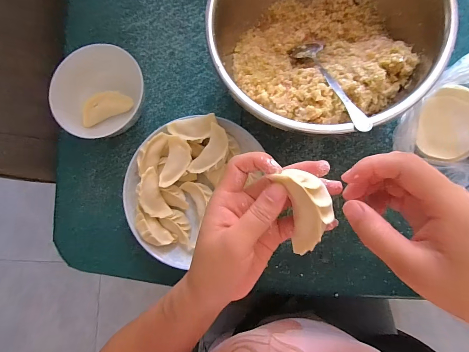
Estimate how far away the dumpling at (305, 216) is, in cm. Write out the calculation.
Edges: (282, 170), (312, 250)
Physical span parallel to the image plane ≈ 6.1 cm
Span in pixels = √((312 − 282)² + (250 − 170)²) = 85 px
Focal length ≈ 290 px
Depth = focal length × physical span / span in pixels = 290 × 6.1 / 85 = 20.8 cm
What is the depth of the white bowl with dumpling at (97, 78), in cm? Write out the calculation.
Edges: (96, 43), (96, 139)
Physical span parallel to the image plane ≈ 13.5 cm
Span in pixels = 139 − 43 = 96 px
Depth = focal length × physical span / span in pixels = 290 × 13.5 / 96 = 40.8 cm
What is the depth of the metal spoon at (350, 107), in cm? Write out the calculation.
Edges: (299, 45), (372, 127)
Physical span parallel to the image plane ≈ 12.7 cm
Span in pixels = √((372 − 299)² + (127 − 45)²) = 110 px
Depth = focal length × physical span / span in pixels = 290 × 12.7 / 110 = 33.5 cm
